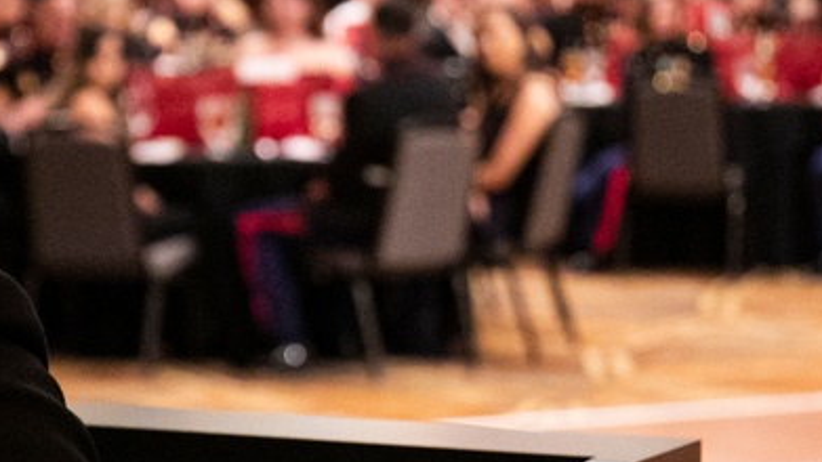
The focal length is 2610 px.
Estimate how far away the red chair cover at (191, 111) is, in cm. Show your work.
Edges: (141, 113), (244, 113)
True size ≈ 38.5 cm
Apparent size = 244 - 141 = 103 px
Distance from the camera = focal length × true size / apparent size = 2610 × 38.5 / 103 = 975.6 cm
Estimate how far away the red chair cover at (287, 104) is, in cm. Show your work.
Edges: (248, 108), (340, 108)
True size ≈ 34.6 cm
Apparent size = 340 - 248 = 92 px
Distance from the camera = focal length × true size / apparent size = 2610 × 34.6 / 92 = 981.6 cm
